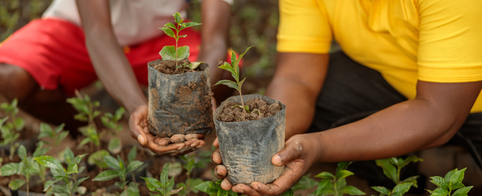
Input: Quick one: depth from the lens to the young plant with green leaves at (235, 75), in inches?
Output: 25.1 in.
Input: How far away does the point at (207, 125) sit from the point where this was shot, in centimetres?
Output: 81.8 cm.
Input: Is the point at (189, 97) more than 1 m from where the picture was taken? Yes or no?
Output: No.
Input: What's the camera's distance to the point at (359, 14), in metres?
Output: 0.879 m.
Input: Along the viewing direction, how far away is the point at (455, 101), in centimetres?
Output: 73.3 cm.
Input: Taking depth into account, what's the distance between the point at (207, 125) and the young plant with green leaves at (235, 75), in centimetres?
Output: 21.1 cm.
